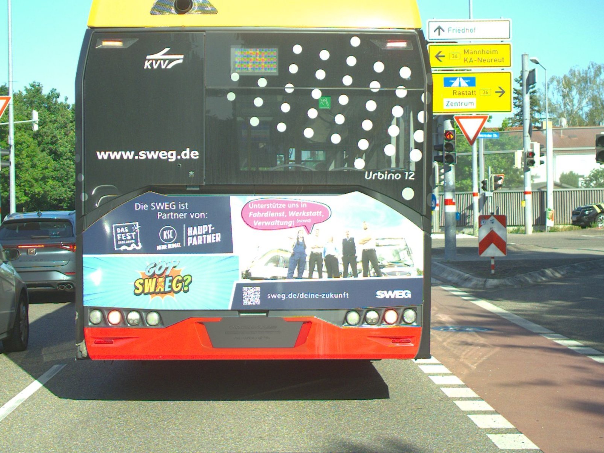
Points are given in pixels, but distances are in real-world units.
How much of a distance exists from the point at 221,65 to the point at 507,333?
7.28 m

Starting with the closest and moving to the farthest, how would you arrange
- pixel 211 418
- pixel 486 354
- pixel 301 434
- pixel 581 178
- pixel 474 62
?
pixel 301 434 < pixel 211 418 < pixel 486 354 < pixel 474 62 < pixel 581 178

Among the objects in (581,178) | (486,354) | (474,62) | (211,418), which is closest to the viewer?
(211,418)

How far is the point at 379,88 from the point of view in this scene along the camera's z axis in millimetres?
8976

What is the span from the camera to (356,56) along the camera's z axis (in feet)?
29.7

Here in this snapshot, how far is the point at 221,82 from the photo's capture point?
29.6ft

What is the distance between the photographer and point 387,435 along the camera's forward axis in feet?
28.1

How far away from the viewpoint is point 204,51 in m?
9.03

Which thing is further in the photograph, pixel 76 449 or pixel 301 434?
pixel 301 434

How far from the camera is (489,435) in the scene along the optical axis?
8.52m

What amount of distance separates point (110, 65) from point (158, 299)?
1657 mm

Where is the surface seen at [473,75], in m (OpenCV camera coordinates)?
(4.08, -3.56, 30.71)

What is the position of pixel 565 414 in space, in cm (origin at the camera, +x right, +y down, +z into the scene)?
(192, 136, 944)

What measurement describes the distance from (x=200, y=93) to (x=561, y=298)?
12.6 meters

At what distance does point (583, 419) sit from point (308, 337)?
2053 mm

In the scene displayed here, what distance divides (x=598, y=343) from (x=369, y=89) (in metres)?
6.22

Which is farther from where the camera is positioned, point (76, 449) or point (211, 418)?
point (211, 418)

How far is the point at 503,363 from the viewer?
12.4m

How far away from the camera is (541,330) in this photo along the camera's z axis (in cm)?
1564

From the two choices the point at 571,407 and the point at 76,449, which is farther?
the point at 571,407

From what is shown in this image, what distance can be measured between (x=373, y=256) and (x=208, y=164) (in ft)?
4.32

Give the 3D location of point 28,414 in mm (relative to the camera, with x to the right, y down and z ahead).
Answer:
(-1981, 1354, 9354)

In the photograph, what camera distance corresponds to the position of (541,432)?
873 centimetres
